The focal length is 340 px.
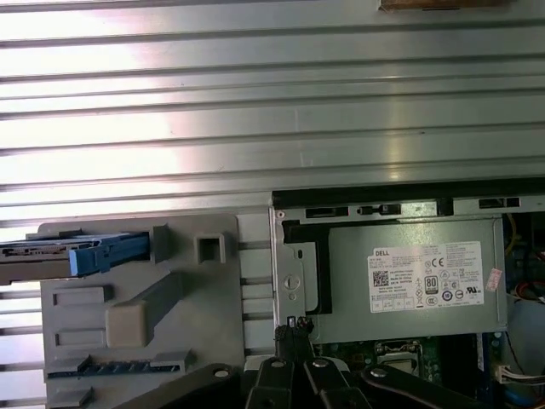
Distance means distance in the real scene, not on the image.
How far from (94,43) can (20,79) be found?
0.09 m

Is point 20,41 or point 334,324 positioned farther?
point 20,41

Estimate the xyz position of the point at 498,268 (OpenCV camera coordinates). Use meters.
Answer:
(0.151, 0.040, 0.223)

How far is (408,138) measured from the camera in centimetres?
38.1

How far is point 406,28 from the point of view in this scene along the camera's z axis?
0.38m

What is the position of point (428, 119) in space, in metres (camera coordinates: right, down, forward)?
(0.178, -0.101, 0.381)

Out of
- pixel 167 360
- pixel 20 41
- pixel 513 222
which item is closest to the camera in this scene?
pixel 513 222

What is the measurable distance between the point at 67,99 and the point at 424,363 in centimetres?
48.8

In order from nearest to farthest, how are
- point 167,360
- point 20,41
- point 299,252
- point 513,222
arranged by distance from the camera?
1. point 299,252
2. point 513,222
3. point 167,360
4. point 20,41

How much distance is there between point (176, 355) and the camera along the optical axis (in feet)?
1.17

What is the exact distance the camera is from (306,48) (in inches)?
14.86

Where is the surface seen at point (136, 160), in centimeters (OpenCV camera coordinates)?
(-15.1, -5.3, 37.3)

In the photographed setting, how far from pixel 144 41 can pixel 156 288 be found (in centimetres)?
27.2

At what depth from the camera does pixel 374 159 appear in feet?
1.25

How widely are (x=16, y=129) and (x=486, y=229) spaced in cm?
46.4

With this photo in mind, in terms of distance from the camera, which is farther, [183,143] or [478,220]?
[183,143]

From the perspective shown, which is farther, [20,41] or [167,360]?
[20,41]

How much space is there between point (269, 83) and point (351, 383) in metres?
0.34

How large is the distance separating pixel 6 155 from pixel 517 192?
483 mm

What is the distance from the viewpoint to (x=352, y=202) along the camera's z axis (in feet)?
0.69

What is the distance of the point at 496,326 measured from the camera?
0.22 meters

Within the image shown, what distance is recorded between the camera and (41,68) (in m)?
0.37

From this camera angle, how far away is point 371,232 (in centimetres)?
22.0
